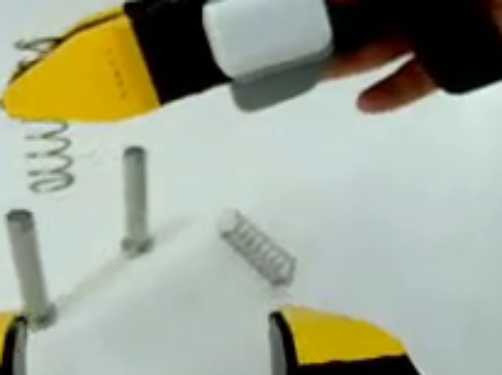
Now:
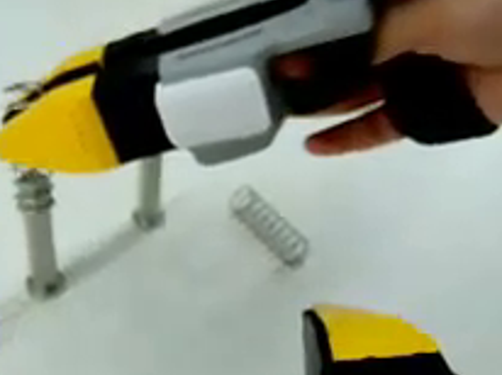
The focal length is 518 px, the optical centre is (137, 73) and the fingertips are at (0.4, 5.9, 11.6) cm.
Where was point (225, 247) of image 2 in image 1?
[213, 269]
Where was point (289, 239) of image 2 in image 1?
[276, 260]
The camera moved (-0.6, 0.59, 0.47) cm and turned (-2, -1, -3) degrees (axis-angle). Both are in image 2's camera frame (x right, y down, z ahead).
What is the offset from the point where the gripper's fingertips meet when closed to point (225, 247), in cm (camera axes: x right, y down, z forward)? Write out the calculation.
Match in image 1: (213, 269)
Lens distortion: significant, but it mostly cancels in the depth
With the camera's turn undone = (213, 269) rotated by (2, 1, 3) degrees = (211, 253)
Parallax in x = 211 - 225 = -14 px
Pixels from centre = 211 - 137 = 74 px
Depth = (focal length * move right - pixels from centre * move ahead) / parallax = (518 * (-0.6) - 74 * 0.47) / (-14) = (-310.8 - 34.78) / (-14) = -345.58 / (-14) = 24.7 cm
Right of the camera: about 4.4 cm
Down from the camera: about 8.7 cm
Offset = (right, down, depth) - fingertips = (4.4, 8.7, 24.7) - (0.4, 5.9, 11.6) = (4.0, 2.8, 13.1) cm
Between the fingers? no
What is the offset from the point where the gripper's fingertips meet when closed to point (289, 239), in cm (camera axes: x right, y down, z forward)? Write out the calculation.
Match in image 1: (276, 260)
Lens distortion: too large to triangulate
Depth by eye: about 23.1 cm
Right of the camera: about 7.3 cm
Down from the camera: about 8.0 cm
Offset = (right, down, depth) - fingertips = (7.3, 8.0, 23.1) - (0.4, 5.9, 11.6) = (6.9, 2.1, 11.5) cm
Between the fingers? no
